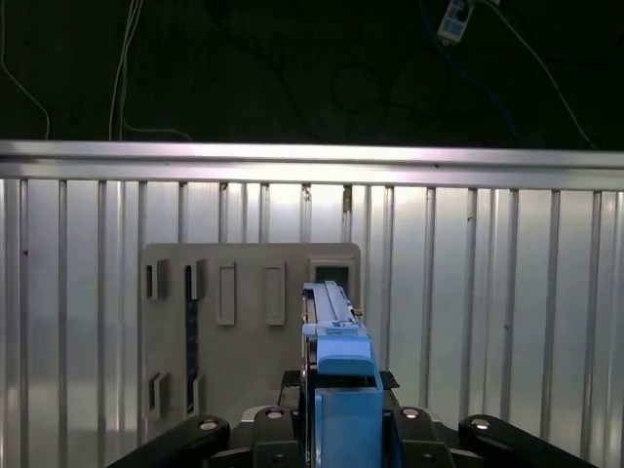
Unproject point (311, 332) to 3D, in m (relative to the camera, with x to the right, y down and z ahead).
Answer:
(0.000, 0.036, 0.151)

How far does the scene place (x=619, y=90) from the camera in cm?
118.2

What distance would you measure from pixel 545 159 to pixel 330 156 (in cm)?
20.4

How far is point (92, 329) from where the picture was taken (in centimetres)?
37.9

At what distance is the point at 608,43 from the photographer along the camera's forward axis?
1178 mm

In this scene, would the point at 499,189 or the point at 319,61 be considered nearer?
the point at 499,189

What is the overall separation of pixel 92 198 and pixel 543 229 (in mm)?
440

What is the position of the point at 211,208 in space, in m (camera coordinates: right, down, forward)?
(-0.096, -0.031, 0.375)

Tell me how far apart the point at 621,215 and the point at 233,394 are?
0.411 meters

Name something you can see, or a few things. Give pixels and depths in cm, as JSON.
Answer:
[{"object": "disk", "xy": [336, 336], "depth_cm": 13.8}, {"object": "fixture plate", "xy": [244, 327], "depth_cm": 36.6}]

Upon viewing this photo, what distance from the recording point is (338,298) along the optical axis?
0.198m

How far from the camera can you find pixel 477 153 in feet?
1.200

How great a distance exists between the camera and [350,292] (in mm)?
331

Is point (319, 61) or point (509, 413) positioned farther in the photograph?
point (319, 61)

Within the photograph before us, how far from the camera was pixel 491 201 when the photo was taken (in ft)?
1.218

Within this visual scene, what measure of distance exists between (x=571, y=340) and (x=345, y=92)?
1.005m

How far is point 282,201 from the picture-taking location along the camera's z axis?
374 mm

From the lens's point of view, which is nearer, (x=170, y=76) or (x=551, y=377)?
(x=551, y=377)
